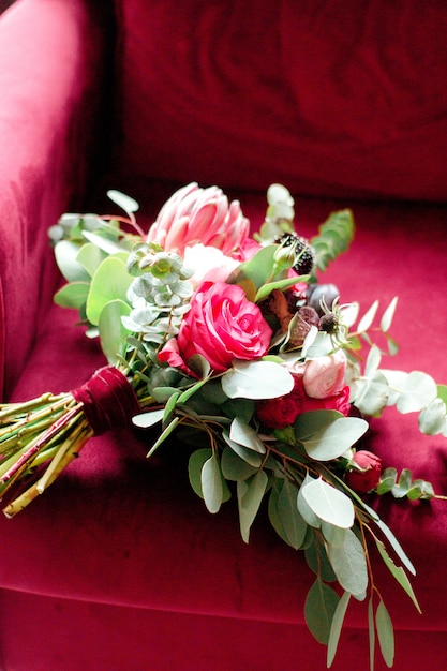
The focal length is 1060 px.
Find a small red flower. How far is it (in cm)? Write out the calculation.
Position in the image: (299, 405)
Edge pixels: (256, 413), (348, 397)
Size in pixels = √((348 − 256)² + (413 − 397)²) = 93 px
Real size ≈ 7.9 cm
Depth = focal length × real size ÷ size in pixels = 1060 × 7.9 ÷ 93 = 90.0 cm
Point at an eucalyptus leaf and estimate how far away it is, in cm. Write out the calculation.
Position in the image: (397, 572)
Edge pixels: (374, 536), (421, 611)
Size in pixels = √((421 − 374)² + (611 − 536)²) = 89 px
Real size ≈ 7.2 cm
Depth = focal length × real size ÷ size in pixels = 1060 × 7.2 ÷ 89 = 85.8 cm
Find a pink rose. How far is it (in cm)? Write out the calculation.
Position in the image: (219, 329)
Edge pixels: (159, 355), (259, 312)
Size in pixels = √((259 − 159)² + (355 − 312)²) = 109 px
Real size ≈ 9.0 cm
Depth = focal length × real size ÷ size in pixels = 1060 × 9.0 ÷ 109 = 87.5 cm
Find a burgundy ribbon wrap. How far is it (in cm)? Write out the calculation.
Position in the image: (107, 400)
Edge pixels: (103, 368), (112, 428)
Size in pixels = √((112 − 103)² + (428 − 368)²) = 61 px
Real size ≈ 5.2 cm
Depth = focal length × real size ÷ size in pixels = 1060 × 5.2 ÷ 61 = 90.4 cm
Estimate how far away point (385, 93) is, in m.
1.21
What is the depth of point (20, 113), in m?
1.08
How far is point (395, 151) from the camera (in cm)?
124.8
